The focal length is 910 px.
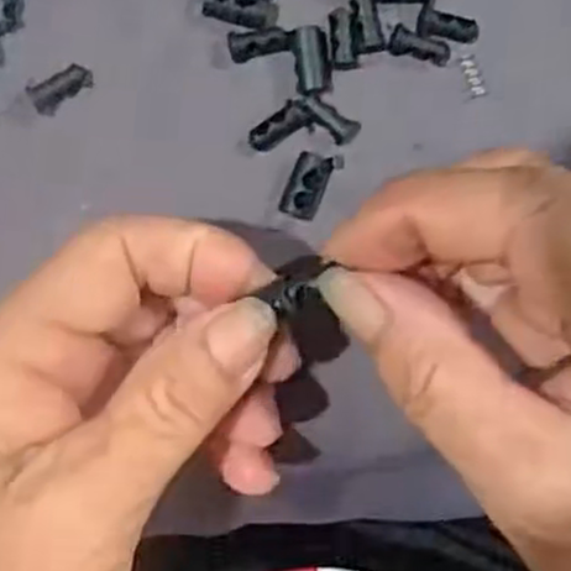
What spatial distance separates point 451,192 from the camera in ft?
0.563

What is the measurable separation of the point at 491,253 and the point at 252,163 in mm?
104

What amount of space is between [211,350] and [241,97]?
0.091 meters

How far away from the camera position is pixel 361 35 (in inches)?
9.93

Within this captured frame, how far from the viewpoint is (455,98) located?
0.259m

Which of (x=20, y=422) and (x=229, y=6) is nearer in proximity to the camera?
(x=20, y=422)

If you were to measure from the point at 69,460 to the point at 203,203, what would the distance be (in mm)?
97

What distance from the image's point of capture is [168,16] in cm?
25.1

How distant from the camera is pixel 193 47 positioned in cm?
25.3

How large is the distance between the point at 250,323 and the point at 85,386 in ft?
0.125

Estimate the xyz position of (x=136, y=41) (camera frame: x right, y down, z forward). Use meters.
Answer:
(-0.042, -0.069, 0.251)

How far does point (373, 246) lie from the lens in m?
0.181

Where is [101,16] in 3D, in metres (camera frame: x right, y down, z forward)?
(-0.051, -0.075, 0.249)

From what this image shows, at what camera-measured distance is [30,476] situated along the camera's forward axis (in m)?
0.183

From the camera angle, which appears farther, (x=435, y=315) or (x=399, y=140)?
(x=399, y=140)

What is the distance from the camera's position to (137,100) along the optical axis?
25.4 centimetres

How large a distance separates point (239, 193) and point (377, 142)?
42 millimetres

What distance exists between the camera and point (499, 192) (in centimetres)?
16.8

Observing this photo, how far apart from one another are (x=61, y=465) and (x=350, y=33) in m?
0.142

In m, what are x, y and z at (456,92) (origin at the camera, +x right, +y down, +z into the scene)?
(0.049, -0.056, 0.259)

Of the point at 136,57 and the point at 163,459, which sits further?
the point at 136,57
